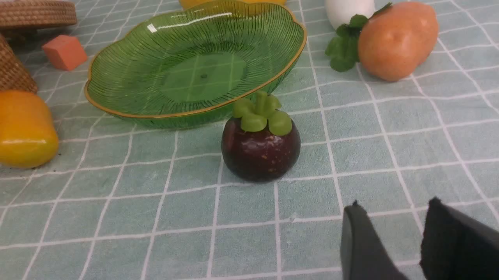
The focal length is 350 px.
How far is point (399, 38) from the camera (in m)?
0.319
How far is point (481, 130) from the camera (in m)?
0.286
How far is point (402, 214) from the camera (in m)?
0.245
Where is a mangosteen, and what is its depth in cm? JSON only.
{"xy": [260, 136], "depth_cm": 25.4}
